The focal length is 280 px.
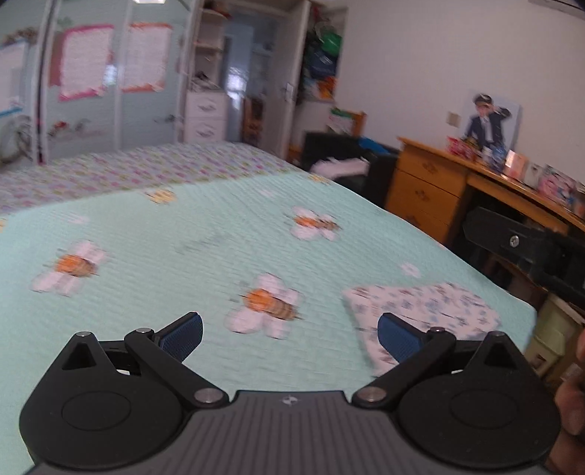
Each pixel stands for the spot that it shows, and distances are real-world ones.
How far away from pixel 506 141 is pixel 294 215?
1395 mm

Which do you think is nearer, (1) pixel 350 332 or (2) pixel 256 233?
(1) pixel 350 332

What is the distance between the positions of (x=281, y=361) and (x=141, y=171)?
91.2cm

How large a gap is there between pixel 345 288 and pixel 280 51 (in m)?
2.99

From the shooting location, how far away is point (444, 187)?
1.18m

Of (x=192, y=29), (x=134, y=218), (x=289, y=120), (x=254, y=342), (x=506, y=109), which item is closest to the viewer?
(x=254, y=342)

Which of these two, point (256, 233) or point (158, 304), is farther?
point (256, 233)

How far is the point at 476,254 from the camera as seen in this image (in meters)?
1.13

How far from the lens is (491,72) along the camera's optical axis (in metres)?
1.12

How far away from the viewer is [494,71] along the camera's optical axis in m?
1.10

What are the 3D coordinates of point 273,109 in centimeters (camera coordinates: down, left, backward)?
(-141.0, 20.8, -279.1)

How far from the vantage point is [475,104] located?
1285 mm

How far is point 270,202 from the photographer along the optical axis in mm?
743

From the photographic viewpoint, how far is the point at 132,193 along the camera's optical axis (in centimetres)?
69.6

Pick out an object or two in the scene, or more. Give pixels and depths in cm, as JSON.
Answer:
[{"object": "mint bedspread", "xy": [182, 233], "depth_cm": 53.5}]

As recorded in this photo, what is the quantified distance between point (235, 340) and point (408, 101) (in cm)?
203.1

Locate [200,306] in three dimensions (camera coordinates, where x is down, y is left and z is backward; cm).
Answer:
(9.5, 12.9, -36.1)

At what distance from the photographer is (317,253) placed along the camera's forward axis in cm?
53.6
